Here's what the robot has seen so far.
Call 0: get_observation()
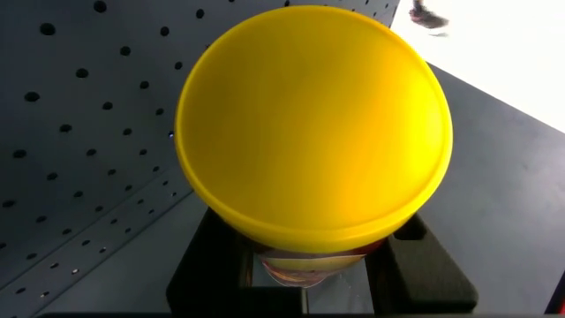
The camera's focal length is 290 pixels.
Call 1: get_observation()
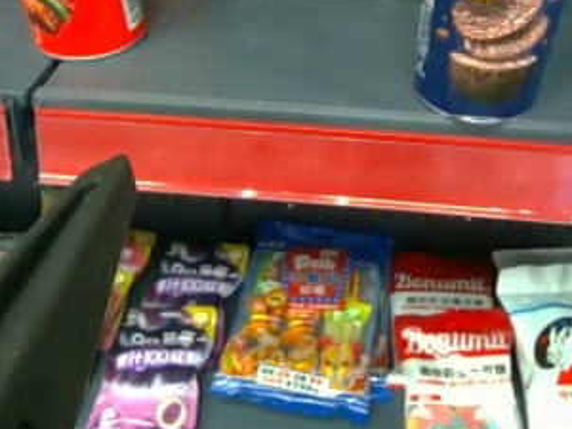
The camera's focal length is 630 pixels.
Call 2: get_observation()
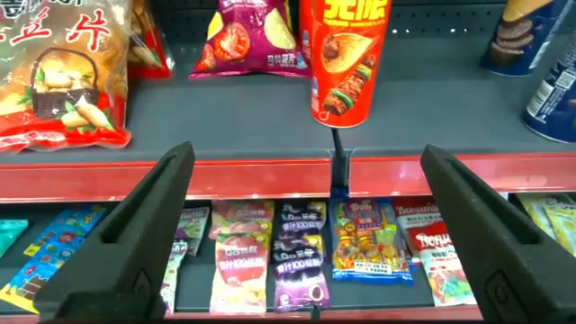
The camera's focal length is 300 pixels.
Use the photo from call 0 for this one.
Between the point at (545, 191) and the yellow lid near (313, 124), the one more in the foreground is the yellow lid near (313, 124).
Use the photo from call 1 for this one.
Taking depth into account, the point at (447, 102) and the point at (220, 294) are 47 cm apart.
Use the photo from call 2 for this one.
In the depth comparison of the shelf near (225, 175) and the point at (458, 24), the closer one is the shelf near (225, 175).
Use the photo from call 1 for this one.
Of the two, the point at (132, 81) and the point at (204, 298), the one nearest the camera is the point at (132, 81).
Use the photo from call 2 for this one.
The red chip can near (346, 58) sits 27 cm from the camera.
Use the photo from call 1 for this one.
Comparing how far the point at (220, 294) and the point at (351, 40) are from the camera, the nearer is the point at (351, 40).
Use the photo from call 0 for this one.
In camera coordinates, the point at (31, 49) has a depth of 14 cm.
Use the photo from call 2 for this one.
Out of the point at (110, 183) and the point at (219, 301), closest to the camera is the point at (110, 183).
